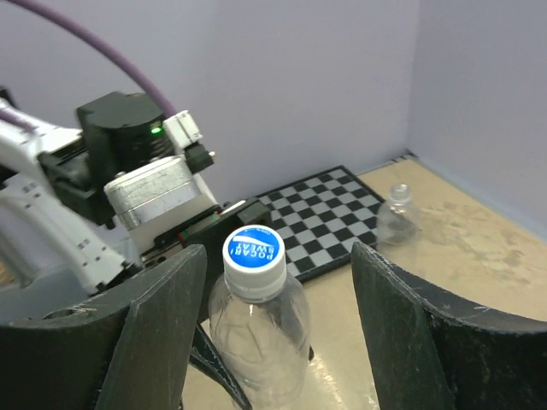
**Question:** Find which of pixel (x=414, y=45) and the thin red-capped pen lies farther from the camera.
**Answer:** not in the image

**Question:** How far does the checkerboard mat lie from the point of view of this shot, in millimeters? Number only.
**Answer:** 763

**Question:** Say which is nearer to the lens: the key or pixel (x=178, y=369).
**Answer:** no key visible

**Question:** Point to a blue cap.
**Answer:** (x=254, y=253)

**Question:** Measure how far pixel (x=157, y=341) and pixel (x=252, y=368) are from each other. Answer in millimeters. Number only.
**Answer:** 107

